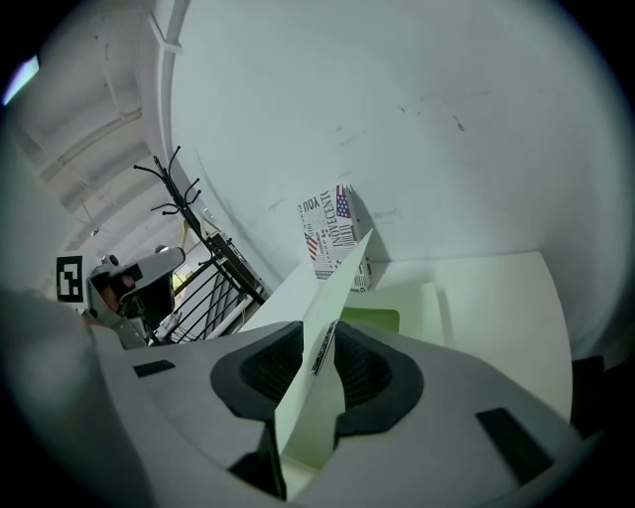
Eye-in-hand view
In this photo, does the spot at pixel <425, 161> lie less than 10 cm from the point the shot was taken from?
No
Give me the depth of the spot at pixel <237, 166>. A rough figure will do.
52 cm
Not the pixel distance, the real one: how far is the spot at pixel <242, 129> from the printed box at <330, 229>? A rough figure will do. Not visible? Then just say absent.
44 cm
